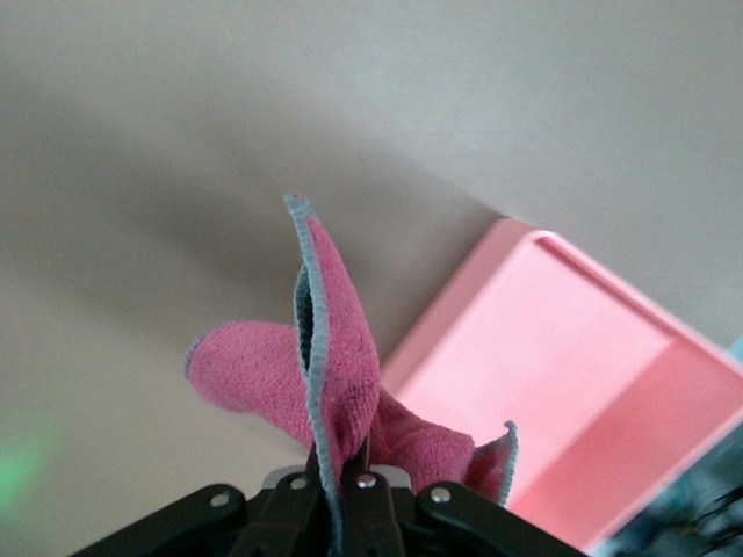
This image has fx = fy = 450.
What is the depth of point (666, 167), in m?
0.396
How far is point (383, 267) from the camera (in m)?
0.429
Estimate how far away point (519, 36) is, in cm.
36.1
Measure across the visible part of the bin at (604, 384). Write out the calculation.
True size ≈ 26.0 cm
Edge pixels: (441, 294), (675, 475)
Apparent size = √((675 - 441)² + (475 - 294)²) = 296 px
